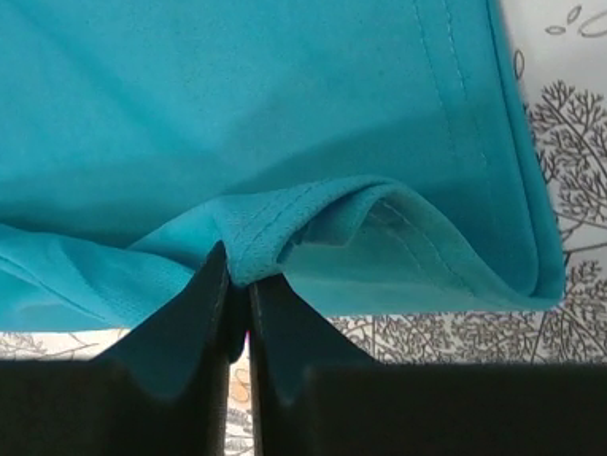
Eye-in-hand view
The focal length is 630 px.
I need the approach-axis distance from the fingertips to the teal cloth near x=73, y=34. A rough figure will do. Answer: 101 millimeters
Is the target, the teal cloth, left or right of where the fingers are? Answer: Left
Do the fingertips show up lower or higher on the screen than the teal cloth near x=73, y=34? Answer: Lower
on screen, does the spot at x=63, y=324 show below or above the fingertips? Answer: Below
